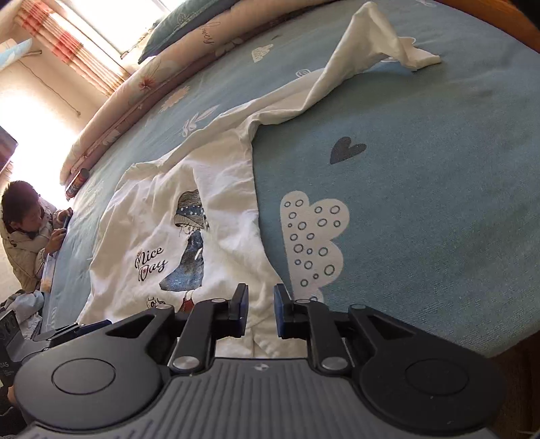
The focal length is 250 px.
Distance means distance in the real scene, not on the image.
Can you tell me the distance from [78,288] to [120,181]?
29.8cm

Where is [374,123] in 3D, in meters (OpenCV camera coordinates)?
(0.127, -0.123, 0.246)

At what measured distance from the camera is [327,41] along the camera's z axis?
41.9 centimetres

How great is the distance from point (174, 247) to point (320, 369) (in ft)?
1.014

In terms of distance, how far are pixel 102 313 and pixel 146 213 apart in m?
0.202

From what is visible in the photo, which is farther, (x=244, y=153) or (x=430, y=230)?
(x=244, y=153)

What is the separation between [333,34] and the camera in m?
0.426

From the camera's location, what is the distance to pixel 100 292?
381 millimetres

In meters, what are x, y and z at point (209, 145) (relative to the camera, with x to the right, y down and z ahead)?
(-0.082, -0.138, 0.375)

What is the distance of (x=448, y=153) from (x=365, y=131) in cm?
9.8

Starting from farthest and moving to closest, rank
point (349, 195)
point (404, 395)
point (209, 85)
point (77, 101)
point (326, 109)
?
point (77, 101) > point (209, 85) > point (326, 109) > point (349, 195) > point (404, 395)

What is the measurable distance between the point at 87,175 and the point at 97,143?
18.0 cm

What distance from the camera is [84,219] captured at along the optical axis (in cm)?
73.8

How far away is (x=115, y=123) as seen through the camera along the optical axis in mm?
1022

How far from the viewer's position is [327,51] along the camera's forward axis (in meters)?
0.394

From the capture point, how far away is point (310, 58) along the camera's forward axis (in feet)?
1.353

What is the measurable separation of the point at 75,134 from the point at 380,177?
2.863 metres

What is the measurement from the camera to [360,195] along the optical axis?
8.66 inches

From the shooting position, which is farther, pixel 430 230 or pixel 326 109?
pixel 326 109

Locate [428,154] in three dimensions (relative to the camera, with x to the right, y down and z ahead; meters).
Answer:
(0.158, -0.073, 0.192)

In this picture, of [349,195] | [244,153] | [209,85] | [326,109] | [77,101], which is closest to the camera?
[349,195]

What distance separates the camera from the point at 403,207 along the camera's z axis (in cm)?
19.0

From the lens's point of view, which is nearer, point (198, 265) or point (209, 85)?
point (198, 265)
